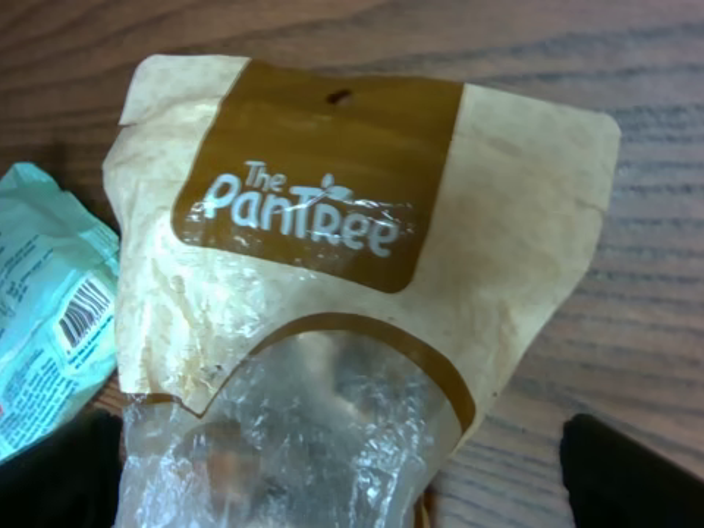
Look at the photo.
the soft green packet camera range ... 17.7cm
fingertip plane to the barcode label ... 7.3cm
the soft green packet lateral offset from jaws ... 13.2cm left
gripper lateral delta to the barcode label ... 9.4cm left
